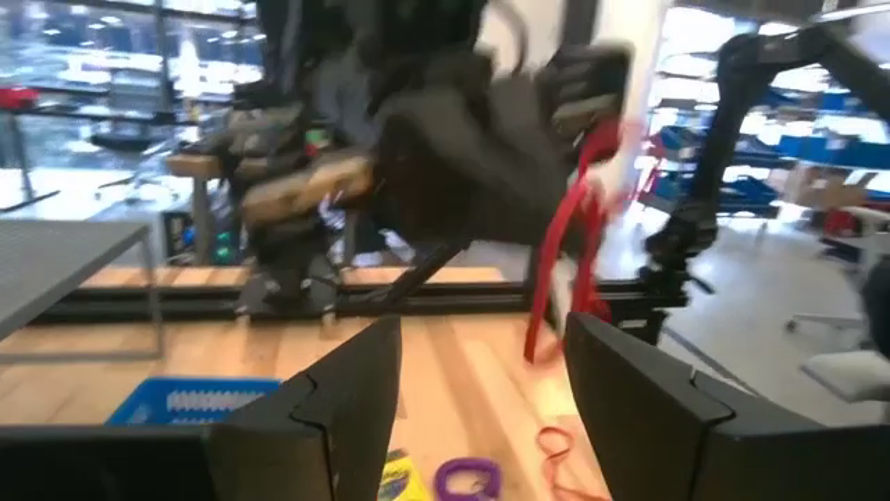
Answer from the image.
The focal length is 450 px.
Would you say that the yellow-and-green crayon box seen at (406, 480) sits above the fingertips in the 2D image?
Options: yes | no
no
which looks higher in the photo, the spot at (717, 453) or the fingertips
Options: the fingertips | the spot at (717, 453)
the fingertips
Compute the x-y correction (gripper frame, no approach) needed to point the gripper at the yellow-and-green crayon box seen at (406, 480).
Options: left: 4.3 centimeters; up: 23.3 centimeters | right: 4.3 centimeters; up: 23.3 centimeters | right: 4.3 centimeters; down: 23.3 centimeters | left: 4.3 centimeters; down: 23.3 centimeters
left: 4.3 centimeters; down: 23.3 centimeters
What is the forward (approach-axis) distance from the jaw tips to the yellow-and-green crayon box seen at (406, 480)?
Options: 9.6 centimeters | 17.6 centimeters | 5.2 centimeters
17.6 centimeters
